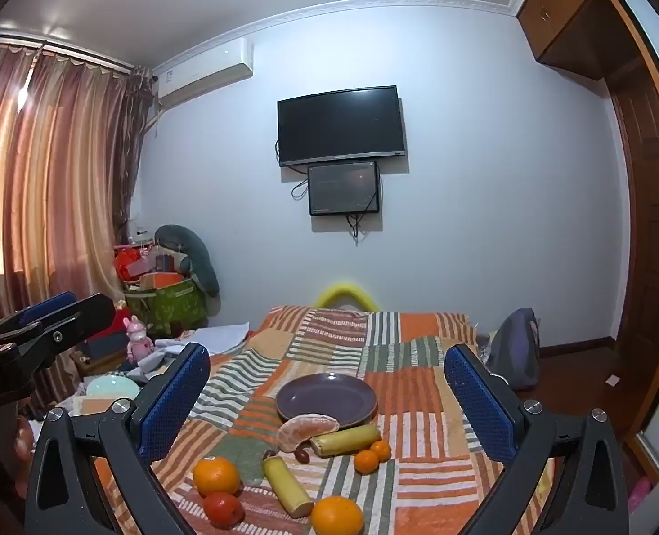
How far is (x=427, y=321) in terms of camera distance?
0.79 m

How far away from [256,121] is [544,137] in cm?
185.9

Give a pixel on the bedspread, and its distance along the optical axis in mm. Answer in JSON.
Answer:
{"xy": [432, 474], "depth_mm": 299}

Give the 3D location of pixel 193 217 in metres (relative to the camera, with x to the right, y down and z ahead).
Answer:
(-0.977, -0.362, 1.808)

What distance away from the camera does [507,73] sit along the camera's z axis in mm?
1172

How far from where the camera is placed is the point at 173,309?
1.52 meters

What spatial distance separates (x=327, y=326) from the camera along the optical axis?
841 mm

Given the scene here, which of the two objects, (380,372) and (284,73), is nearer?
(380,372)

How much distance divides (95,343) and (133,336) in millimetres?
206

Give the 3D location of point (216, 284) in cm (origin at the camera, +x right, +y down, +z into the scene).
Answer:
(-75.3, 11.2, 175.1)

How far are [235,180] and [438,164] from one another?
1.26m

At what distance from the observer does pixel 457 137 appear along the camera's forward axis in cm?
134.8

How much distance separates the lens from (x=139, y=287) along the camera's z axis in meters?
1.47

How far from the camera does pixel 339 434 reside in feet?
1.24

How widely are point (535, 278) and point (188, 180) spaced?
7.982 feet

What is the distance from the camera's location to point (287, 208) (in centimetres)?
164.8

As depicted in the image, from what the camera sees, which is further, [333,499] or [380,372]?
[380,372]

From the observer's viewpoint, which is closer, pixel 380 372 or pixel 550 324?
pixel 380 372
